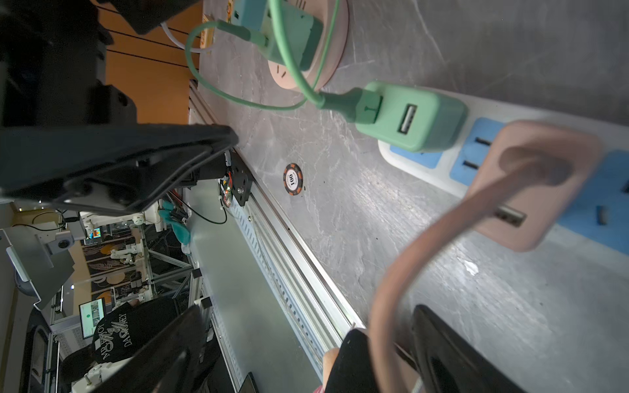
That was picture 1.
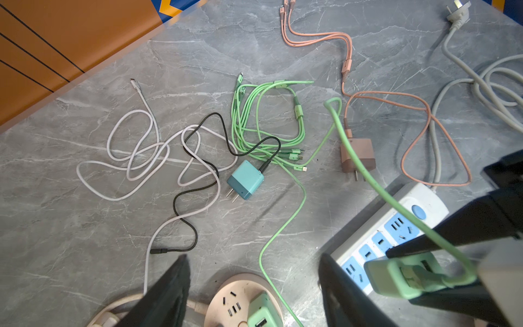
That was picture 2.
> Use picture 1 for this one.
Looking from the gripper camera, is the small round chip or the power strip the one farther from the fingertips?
small round chip
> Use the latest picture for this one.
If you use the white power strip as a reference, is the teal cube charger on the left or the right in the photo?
left
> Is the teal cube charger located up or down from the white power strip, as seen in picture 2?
up
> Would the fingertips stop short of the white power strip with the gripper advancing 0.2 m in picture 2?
No.
